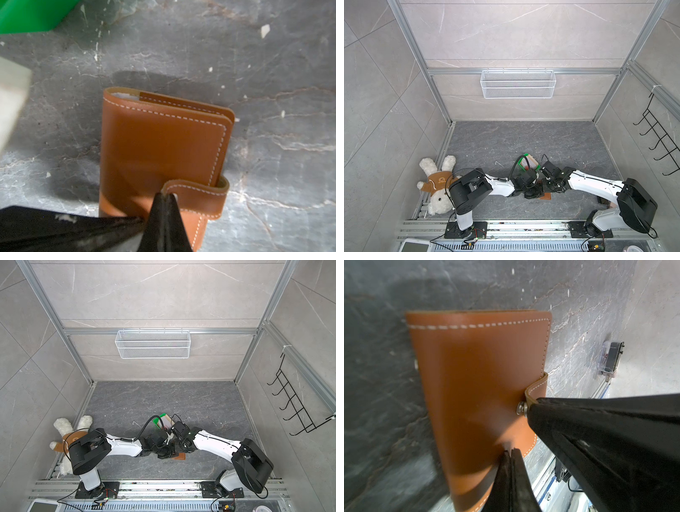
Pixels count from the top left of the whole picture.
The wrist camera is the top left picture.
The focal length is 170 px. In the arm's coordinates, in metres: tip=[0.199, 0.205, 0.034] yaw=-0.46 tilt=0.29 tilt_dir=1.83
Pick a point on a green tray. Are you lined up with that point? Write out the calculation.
Green tray: pixel (11, 5)
Spot straight below the gripper: (165, 191)
Offset right in the picture ~ -0.056 m
Offset up in the picture ~ 0.091 m
Picture right, in the arm's axes = (cos(yaw), sin(yaw)) = (cos(-0.46), sin(-0.46)) = (0.896, -0.444)
Picture up, in the arm's axes = (-sin(yaw), cos(yaw)) = (0.444, 0.896)
Move = offset right * picture right + offset up * picture up = -0.056 * (0.896, -0.444) + 0.091 * (0.444, 0.896) = (-0.010, 0.106) m
Target = tip + move = (0.199, 0.205) + (-0.010, 0.106) = (0.189, 0.311) m
Length of the move = sqrt((-0.010)**2 + 0.106**2) = 0.106 m
Lined up (within 0.02 m)? 0.106 >= 0.02, so no
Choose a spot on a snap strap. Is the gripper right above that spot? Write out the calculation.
Snap strap: pixel (197, 199)
Spot straight below the gripper: (165, 191)
Offset right in the picture ~ 0.019 m
Offset up in the picture ~ -0.001 m
Picture right, in the arm's axes = (cos(yaw), sin(yaw)) = (cos(-0.46), sin(-0.46)) = (0.896, -0.444)
Picture up, in the arm's axes = (-sin(yaw), cos(yaw)) = (0.444, 0.896)
Move = offset right * picture right + offset up * picture up = 0.019 * (0.896, -0.444) + (-0.001) * (0.444, 0.896) = (0.017, -0.009) m
Target = tip + move = (0.199, 0.205) + (0.017, -0.009) = (0.216, 0.196) m
Length of the move = sqrt(0.017**2 + (-0.009)**2) = 0.019 m
Lined up (within 0.02 m)? 0.019 < 0.02, so yes
